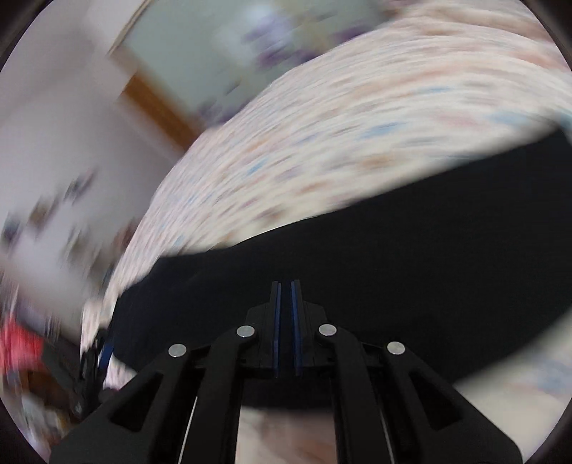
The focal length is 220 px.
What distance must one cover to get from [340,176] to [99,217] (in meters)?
2.817

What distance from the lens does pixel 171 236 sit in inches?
21.45

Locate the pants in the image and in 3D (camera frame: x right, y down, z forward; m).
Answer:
(411, 257), at (0.088, 0.018, 0.137)

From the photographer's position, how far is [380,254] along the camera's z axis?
6.09 inches

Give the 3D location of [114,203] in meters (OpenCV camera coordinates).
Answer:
(-2.147, -0.354, 2.130)

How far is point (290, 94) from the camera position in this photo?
2.247ft

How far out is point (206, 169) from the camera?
0.702 meters

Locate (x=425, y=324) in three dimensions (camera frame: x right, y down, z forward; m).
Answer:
(0.085, 0.056, 0.107)

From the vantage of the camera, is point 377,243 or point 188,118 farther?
point 188,118

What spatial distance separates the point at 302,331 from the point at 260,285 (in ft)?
0.466

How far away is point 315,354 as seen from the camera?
67mm

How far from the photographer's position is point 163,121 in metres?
2.635

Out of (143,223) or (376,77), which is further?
(143,223)

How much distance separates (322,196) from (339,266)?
3.69 inches

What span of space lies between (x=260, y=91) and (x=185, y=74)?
0.850 metres

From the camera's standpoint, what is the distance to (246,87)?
5.979ft

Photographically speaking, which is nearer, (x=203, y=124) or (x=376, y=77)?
(x=376, y=77)

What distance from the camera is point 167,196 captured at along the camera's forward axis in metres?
0.892
